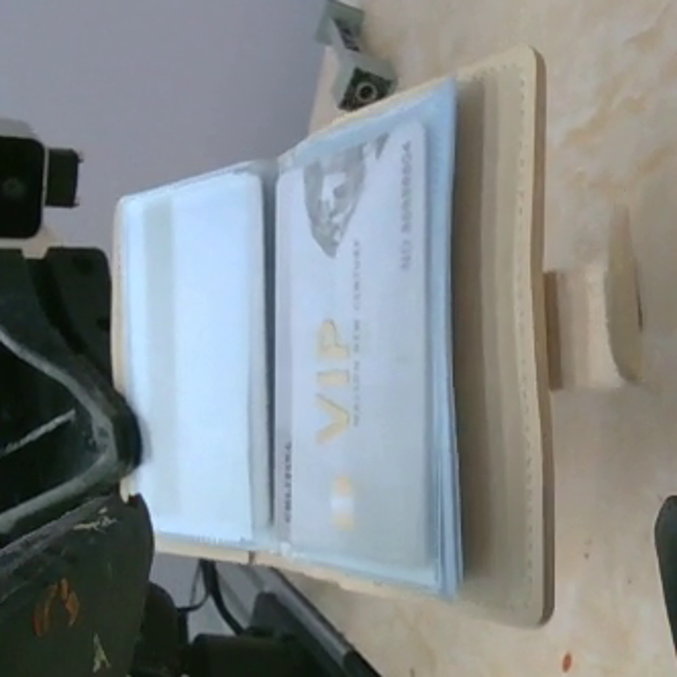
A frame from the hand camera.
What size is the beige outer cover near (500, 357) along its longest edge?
Looks like 4.1 inches.
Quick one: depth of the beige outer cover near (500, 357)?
Somewhere near 6.4 inches.
